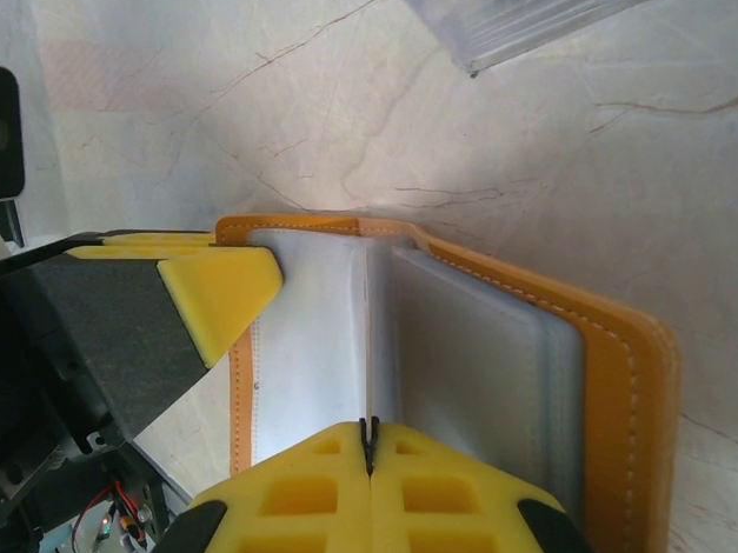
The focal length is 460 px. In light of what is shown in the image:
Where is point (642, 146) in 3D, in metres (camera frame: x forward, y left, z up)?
(0.087, -0.051, 0.025)

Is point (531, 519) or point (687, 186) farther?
point (687, 186)

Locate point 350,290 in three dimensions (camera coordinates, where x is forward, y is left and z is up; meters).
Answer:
(0.134, 0.005, -0.004)

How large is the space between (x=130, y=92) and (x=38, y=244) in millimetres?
279

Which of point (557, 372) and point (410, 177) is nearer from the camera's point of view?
point (557, 372)

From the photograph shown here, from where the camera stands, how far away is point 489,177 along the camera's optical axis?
4.29 inches

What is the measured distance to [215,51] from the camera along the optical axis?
16.6 centimetres

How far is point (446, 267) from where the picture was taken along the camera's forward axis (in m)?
0.105

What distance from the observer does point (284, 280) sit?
0.520 ft

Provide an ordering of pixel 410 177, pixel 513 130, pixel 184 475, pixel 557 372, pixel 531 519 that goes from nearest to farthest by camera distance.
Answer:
pixel 531 519, pixel 557 372, pixel 513 130, pixel 410 177, pixel 184 475

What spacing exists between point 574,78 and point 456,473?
78mm

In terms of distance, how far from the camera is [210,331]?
13.5 cm

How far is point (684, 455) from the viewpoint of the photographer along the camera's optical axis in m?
0.096

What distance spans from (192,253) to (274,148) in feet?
0.152

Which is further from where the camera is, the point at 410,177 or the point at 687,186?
the point at 410,177

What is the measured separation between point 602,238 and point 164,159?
0.191m

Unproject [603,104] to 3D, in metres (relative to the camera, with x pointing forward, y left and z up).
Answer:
(0.089, -0.045, 0.033)

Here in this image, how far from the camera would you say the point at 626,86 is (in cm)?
8.6

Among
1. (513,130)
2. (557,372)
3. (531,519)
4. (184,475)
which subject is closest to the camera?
(531,519)

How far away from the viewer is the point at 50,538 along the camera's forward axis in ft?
1.185

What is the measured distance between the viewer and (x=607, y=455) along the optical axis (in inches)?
3.12

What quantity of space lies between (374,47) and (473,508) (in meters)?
0.109
